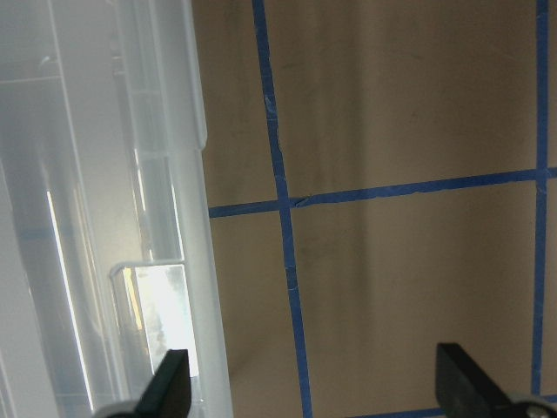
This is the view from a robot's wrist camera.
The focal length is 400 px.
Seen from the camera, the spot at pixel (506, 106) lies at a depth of 35.3 cm.
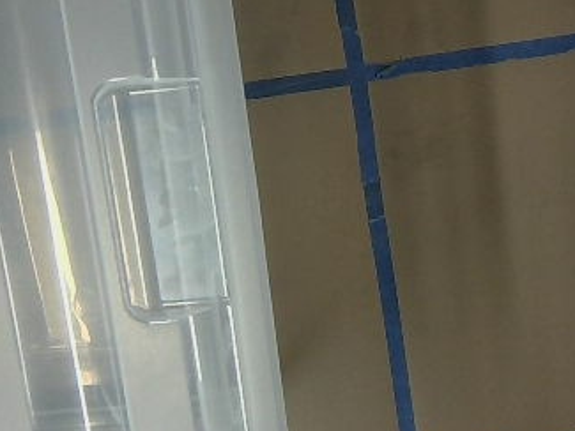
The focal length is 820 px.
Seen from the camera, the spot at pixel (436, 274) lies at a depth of 47.4 cm.
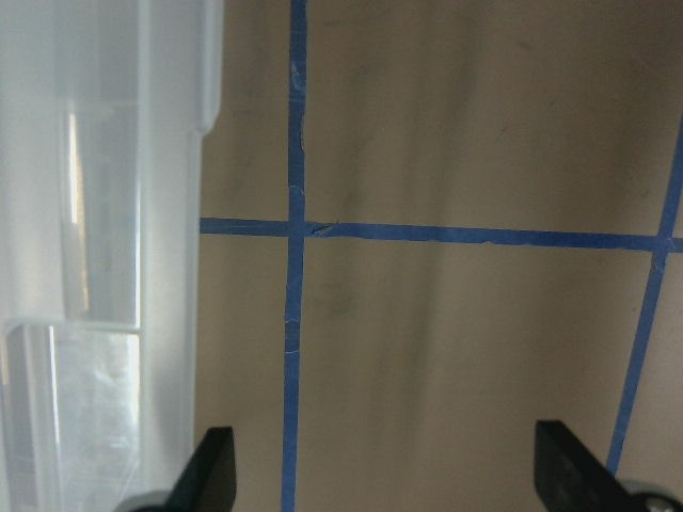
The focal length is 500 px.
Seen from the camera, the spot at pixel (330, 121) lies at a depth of 29.2 cm.
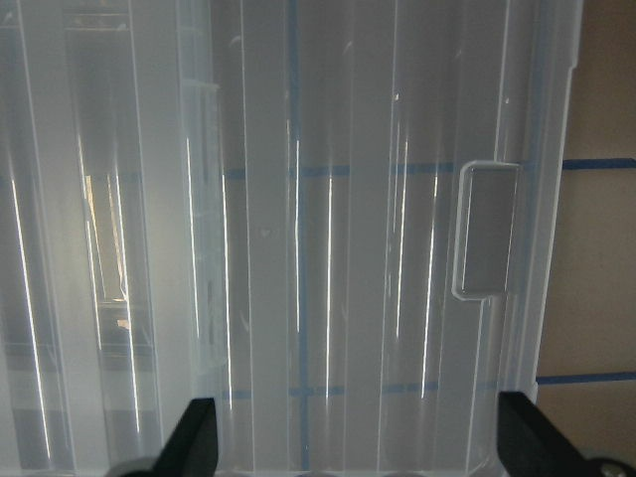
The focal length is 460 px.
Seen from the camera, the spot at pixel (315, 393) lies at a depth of 50.4 cm.
